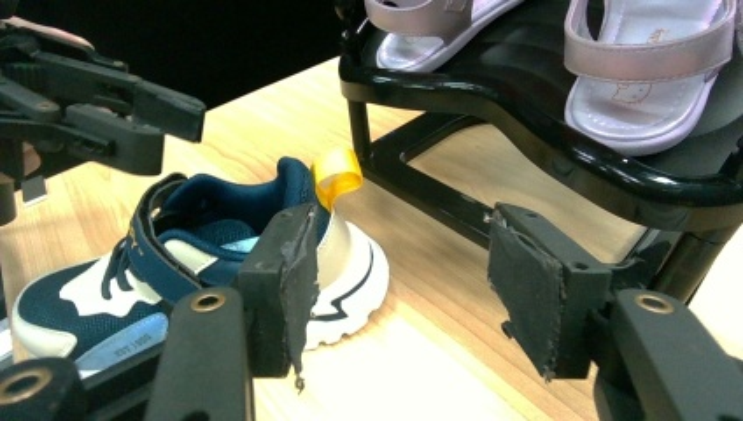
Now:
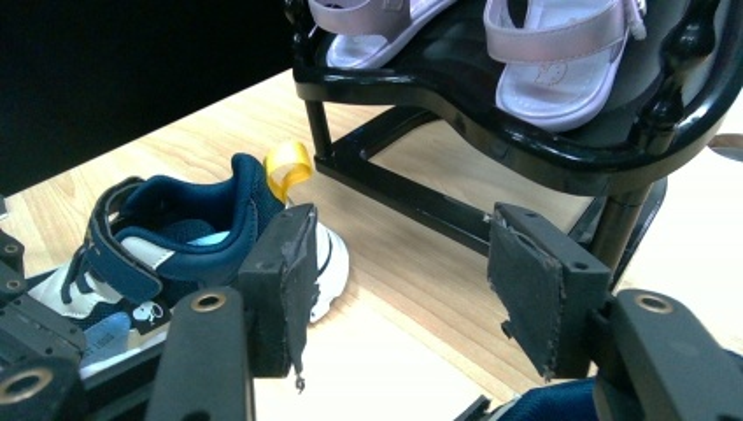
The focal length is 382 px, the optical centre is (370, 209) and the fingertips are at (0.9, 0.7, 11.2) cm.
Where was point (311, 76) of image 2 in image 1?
[357, 75]
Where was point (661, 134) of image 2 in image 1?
out of view
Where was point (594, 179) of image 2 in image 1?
[672, 211]
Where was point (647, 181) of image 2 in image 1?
[737, 220]
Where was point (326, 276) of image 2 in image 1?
[366, 287]
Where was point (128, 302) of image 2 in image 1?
[167, 304]
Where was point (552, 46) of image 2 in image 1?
[642, 64]
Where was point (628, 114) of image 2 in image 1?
[719, 142]
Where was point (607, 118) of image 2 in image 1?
[693, 144]
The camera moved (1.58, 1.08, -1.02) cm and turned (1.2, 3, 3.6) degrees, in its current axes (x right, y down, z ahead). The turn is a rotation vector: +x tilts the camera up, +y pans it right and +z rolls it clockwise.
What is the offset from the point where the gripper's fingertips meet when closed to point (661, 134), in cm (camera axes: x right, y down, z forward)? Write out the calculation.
Match in image 1: out of view, so can't triangulate
Estimated depth ≈ 15.6 cm
Right of the camera = (x - centre x) * depth / focal length = (661 - 370) * 15.6 / 382 = 11.9 cm
Down from the camera = (y - centre y) * depth / focal length = (134 - 209) * 15.6 / 382 = -3.1 cm
Offset = (right, down, depth) - fingertips = (11.9, -3.1, 15.6) - (0.9, 0.7, 11.2) = (11.0, -3.8, 4.4) cm
Between the fingers? no
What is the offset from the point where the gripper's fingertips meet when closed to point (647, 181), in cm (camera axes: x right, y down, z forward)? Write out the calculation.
Match in image 1: (737, 220)
Lens distortion: small
Without the rotation = (737, 220) rotated by (-1.2, -3, -3.6) degrees = (701, 206)
Shift in x = 701 - 647 = 54 px
Pixels from centre = 701 - 370 = 331 px
Depth = (focal length * move right - pixels from centre * move ahead) / shift = (382 * 1.58 - 331 * (-1.02)) / 54 = (603.56 - (-337.62)) / 54 = 941.18 / 54 = 17.4 cm
Right of the camera ≈ 12.8 cm
Down from the camera ≈ -1.3 cm
Offset = (right, down, depth) - fingertips = (12.8, -1.3, 17.4) - (0.9, 0.7, 11.2) = (11.9, -2.0, 6.2) cm
Between the fingers? no
